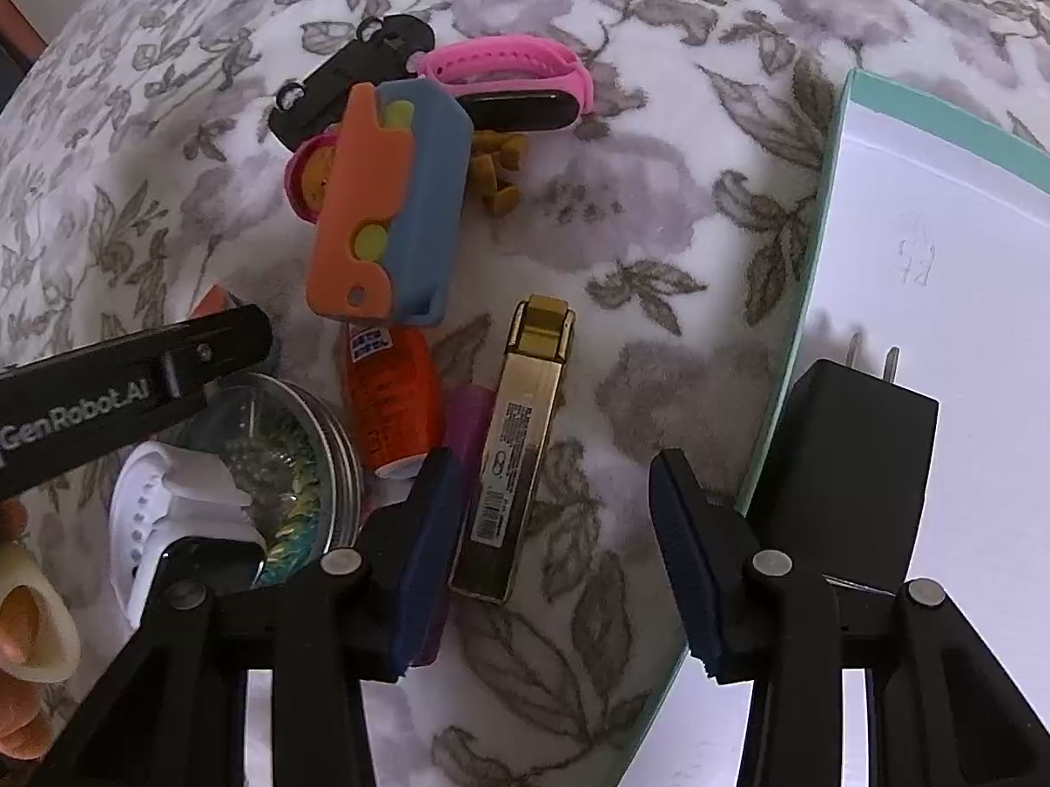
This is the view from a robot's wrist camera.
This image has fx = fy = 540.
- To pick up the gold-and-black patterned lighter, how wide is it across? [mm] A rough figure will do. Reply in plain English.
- From the image, the width of the gold-and-black patterned lighter is estimated at 15 millimeters.
